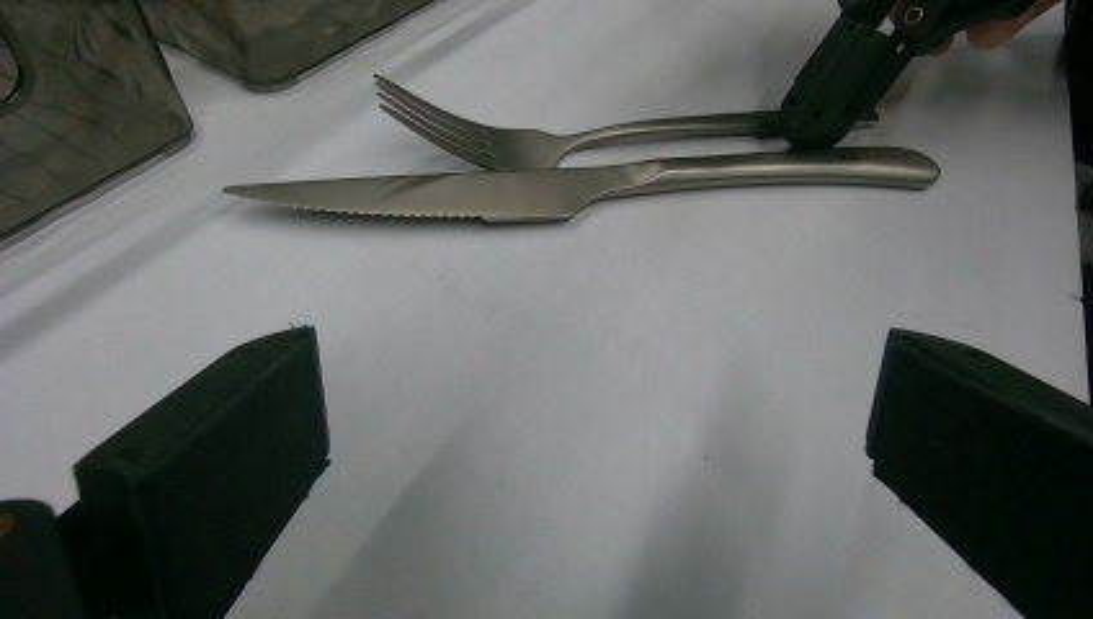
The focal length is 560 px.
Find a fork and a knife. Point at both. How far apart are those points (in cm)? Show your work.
Fork: pixel (496, 148), depth ≈ 18.4 cm
Knife: pixel (524, 197), depth ≈ 17.2 cm
Gap in the image plane ≈ 2.1 cm
Depth gap = 18.4 − 17.2 = 1.2 cm
Total distance = √(gap in the image plane² + depth gap²) = √(2.1² + 1.2²) = 2.4 cm
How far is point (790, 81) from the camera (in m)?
0.24
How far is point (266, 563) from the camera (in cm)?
10.8
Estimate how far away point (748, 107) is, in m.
0.22
